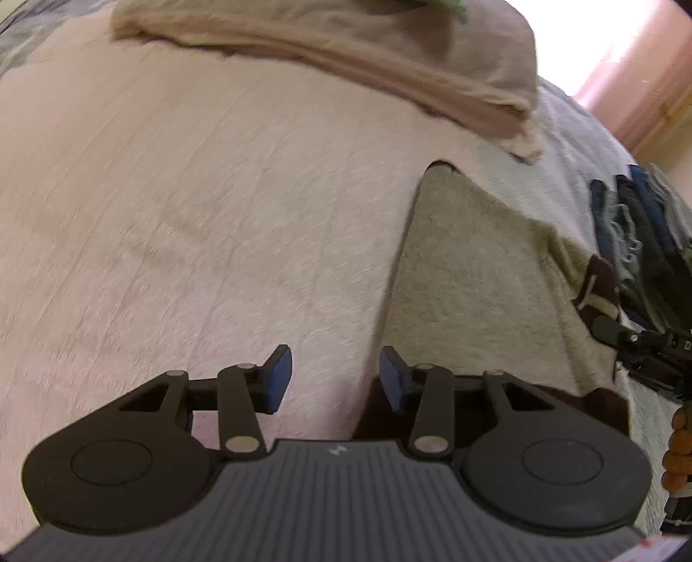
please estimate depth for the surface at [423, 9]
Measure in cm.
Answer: Roughly 31.6 centimeters.
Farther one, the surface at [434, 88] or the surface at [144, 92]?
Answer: The surface at [434, 88] is the more distant one.
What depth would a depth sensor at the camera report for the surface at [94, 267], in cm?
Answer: About 20.5 centimeters.
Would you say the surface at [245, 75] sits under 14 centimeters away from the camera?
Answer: no
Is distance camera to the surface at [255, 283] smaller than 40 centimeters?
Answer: yes
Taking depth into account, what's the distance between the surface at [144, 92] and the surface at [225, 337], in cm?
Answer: It comes to 33.3 centimeters.
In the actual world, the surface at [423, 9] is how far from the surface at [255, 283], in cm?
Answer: Roughly 42.0 centimeters.
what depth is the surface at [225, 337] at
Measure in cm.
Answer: That's 21.3 centimeters.
